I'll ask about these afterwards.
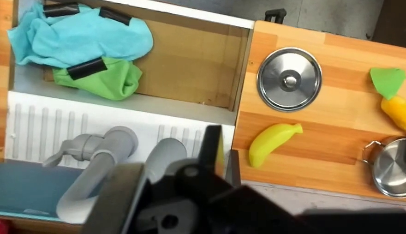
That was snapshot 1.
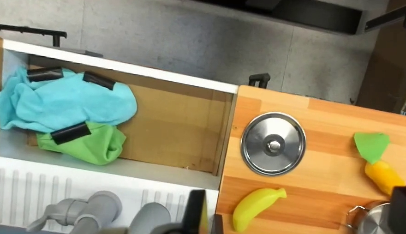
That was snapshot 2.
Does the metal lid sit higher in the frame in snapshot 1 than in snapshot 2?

Yes

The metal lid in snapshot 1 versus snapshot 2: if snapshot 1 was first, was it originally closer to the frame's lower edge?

No

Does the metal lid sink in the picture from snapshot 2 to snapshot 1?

No

